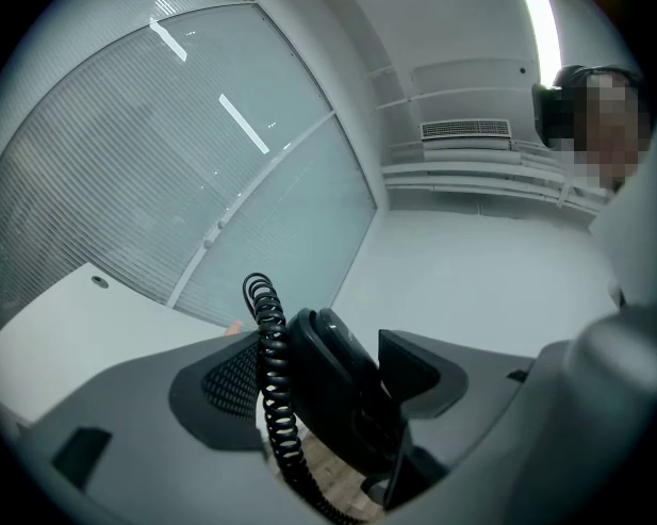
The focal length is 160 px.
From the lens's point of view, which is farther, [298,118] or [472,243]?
[472,243]

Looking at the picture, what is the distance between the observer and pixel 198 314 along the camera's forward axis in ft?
2.006

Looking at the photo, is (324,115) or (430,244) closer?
(324,115)

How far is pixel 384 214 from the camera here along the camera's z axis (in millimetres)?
1935

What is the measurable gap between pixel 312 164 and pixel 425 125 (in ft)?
4.294

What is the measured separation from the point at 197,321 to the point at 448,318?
157.0 cm

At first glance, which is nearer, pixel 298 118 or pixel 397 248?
pixel 298 118

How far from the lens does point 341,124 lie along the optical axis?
1.045 metres

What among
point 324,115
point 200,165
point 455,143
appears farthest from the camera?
point 455,143

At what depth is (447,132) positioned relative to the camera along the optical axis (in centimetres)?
105.6

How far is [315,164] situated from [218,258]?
2.746ft

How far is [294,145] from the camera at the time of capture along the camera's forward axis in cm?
81.3

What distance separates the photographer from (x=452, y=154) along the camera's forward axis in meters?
1.185

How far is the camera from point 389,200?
197.6 centimetres

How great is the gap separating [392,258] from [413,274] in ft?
0.894

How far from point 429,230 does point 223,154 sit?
1884mm

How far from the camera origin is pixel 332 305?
142.5 cm

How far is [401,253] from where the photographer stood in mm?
1531

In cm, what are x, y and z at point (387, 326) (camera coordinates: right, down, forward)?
(45.9, 50.3, 118.0)

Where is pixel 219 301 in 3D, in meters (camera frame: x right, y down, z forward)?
(-0.530, 0.197, 0.688)

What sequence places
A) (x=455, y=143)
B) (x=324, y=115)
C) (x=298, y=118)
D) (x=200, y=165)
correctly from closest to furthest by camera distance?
(x=200, y=165), (x=298, y=118), (x=324, y=115), (x=455, y=143)

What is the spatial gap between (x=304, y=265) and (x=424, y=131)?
1.743 metres

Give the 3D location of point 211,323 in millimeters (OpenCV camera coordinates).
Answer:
(-574, 304, 662)
